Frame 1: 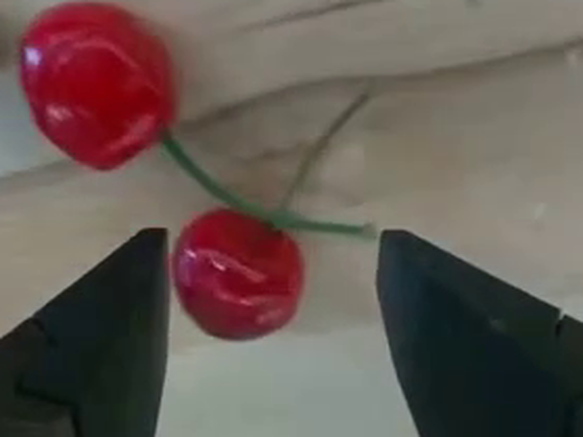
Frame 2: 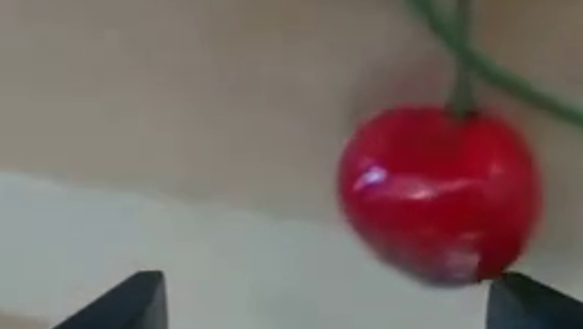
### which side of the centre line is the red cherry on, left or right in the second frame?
right

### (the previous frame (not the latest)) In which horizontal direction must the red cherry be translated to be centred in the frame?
right

